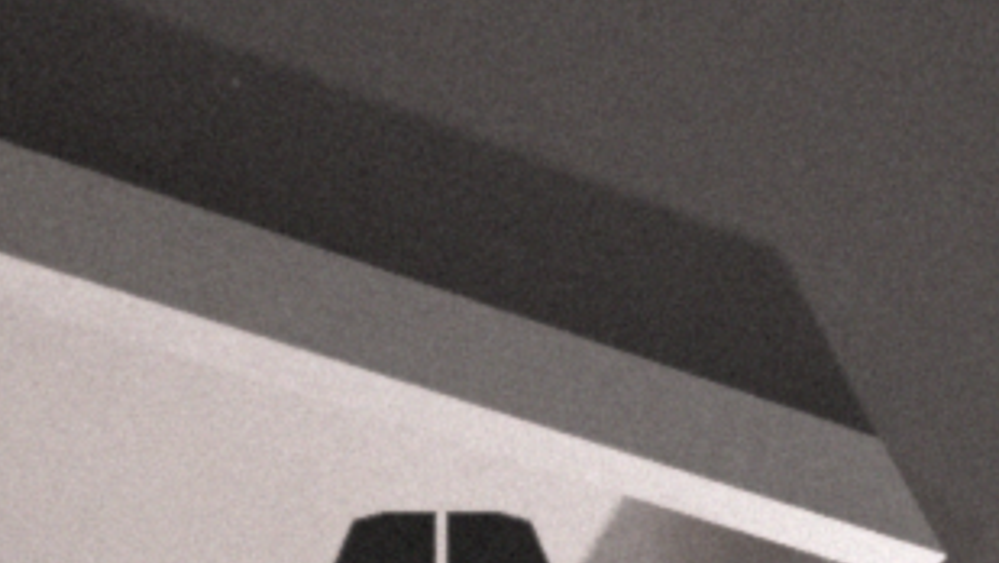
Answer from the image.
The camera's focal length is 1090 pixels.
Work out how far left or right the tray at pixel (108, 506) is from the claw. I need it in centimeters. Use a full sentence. The sideways correction needed to align the end effector with the tray at pixel (108, 506) is 4.2 centimeters to the left.
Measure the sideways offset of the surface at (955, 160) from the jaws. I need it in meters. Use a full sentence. Seen from the wrist camera, the surface at (955, 160) is offset from the fingertips by 0.055 meters to the right.
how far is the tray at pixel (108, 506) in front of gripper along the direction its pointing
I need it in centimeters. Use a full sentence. The approach-axis offset between the TCP and the tray at pixel (108, 506) is 3.8 centimeters.
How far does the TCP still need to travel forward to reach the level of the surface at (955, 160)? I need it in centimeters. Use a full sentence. Along the tool axis, the surface at (955, 160) sits beyond the tool tip by 4.1 centimeters.
